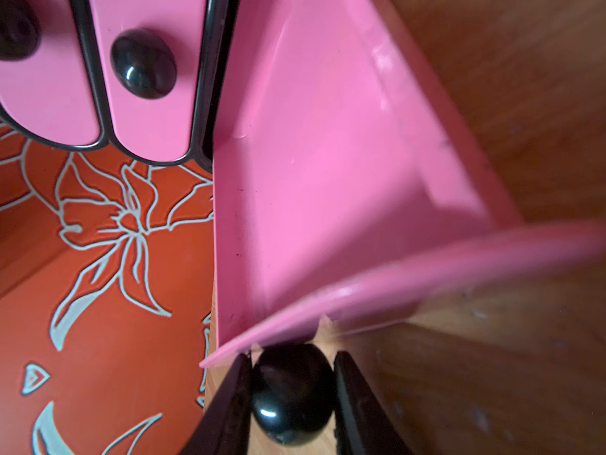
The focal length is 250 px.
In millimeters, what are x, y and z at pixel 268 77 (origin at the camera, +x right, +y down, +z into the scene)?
(-24, -96, 172)

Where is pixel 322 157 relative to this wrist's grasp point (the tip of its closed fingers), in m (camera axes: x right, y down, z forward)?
(0.011, -0.076, 0.009)

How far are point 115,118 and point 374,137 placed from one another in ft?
0.56

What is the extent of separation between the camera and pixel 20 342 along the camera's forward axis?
0.38 m

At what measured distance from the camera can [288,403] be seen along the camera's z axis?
80 mm

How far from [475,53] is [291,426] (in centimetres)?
10.9

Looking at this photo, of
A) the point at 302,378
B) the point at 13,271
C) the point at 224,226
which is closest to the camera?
the point at 302,378

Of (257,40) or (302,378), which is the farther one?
(257,40)

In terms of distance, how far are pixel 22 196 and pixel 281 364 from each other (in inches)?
22.21

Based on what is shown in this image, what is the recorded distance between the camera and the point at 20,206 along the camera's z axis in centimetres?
39.9

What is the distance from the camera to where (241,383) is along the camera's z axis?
0.08m

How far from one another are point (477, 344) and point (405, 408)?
32mm

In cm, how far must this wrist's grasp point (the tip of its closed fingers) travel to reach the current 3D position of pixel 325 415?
1.9

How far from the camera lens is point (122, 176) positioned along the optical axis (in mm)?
470

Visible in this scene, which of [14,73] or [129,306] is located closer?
[14,73]

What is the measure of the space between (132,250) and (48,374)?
0.21 m

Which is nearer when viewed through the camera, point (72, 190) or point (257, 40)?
point (257, 40)

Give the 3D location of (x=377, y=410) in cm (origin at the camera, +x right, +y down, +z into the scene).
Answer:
(1.9, 4.4, 6.8)

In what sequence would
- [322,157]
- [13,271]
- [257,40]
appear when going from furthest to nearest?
[13,271] > [257,40] > [322,157]

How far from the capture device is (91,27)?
11.8 cm

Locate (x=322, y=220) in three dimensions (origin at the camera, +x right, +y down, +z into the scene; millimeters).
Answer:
(7, -3, 102)

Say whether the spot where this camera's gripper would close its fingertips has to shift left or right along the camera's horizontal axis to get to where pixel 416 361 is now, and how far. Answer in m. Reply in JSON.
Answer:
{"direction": "right", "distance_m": 0.037}

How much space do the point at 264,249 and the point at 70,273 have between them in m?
0.46

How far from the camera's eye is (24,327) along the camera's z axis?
388 mm

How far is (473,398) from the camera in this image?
63mm

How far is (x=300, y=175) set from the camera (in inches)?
4.88

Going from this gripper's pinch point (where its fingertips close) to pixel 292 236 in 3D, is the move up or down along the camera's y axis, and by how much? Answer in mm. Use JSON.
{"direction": "up", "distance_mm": 45}
